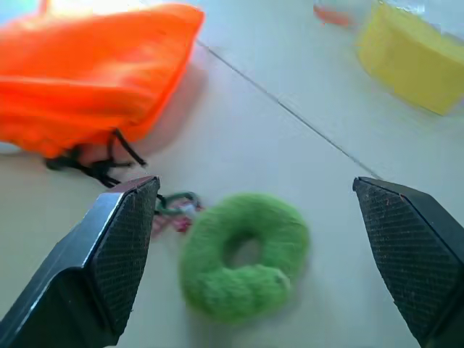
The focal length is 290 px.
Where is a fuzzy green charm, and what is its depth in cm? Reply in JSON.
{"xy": [230, 295], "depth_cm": 11.0}
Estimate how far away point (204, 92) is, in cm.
22.9
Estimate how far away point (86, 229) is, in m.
0.065
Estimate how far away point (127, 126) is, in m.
0.168
